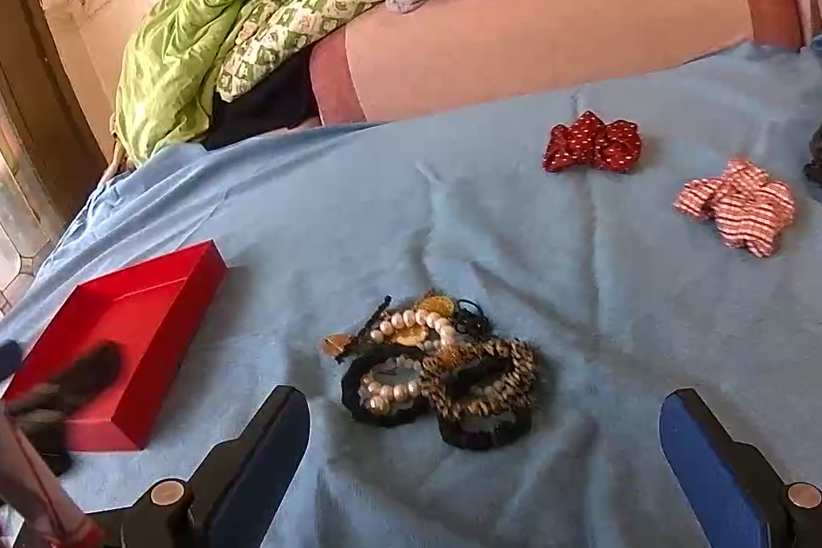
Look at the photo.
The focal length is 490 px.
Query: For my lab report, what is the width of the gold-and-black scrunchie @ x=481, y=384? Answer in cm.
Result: 5.4 cm
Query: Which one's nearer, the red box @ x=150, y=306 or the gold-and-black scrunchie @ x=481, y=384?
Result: the gold-and-black scrunchie
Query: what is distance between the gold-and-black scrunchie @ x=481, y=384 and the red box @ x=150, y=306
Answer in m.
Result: 0.394 m
